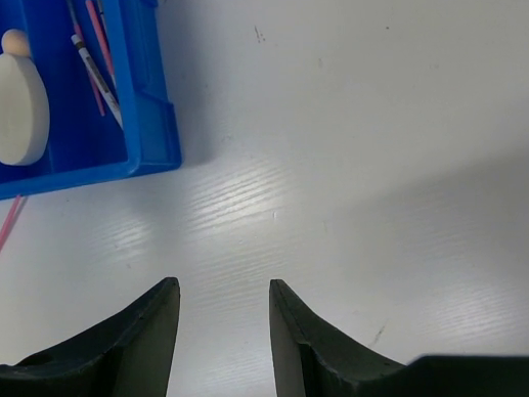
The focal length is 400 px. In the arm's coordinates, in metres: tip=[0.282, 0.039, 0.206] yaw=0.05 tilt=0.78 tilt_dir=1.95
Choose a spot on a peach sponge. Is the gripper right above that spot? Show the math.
Peach sponge: at (14, 41)
Spot straight below the gripper: (302, 227)
Gap right in the picture: about -0.235 m
Gap up in the picture: about 0.152 m
Picture right, in the arm's axes = (cos(yaw), sin(yaw)) = (cos(0.05), sin(0.05)) = (0.999, 0.050)
Picture up, in the arm's axes = (-sin(yaw), cos(yaw)) = (-0.050, 0.999)
Move = gap right * picture right + gap up * picture up = -0.235 * (0.999, 0.050) + 0.152 * (-0.050, 0.999) = (-0.242, 0.140) m
Target = tip + move = (0.282, 0.039) + (-0.242, 0.140) = (0.040, 0.179) m
Distance to move = sqrt((-0.242)^2 + 0.140^2) = 0.280 m
Lined up (within 0.02 m)? 0.280 >= 0.02, so no
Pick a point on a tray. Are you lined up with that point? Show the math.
Tray: at (142, 136)
Spot straight below the gripper: (302, 227)
Gap right in the picture: about -0.105 m
Gap up in the picture: about 0.069 m
Picture right, in the arm's axes = (cos(yaw), sin(yaw)) = (cos(0.05), sin(0.05)) = (0.999, 0.050)
Picture up, in the arm's axes = (-sin(yaw), cos(yaw)) = (-0.050, 0.999)
Move = gap right * picture right + gap up * picture up = -0.105 * (0.999, 0.050) + 0.069 * (-0.050, 0.999) = (-0.108, 0.064) m
Target = tip + move = (0.282, 0.039) + (-0.108, 0.064) = (0.174, 0.103) m
Distance to move = sqrt((-0.108)^2 + 0.064^2) = 0.126 m
Lined up (within 0.02 m)? 0.126 >= 0.02, so no
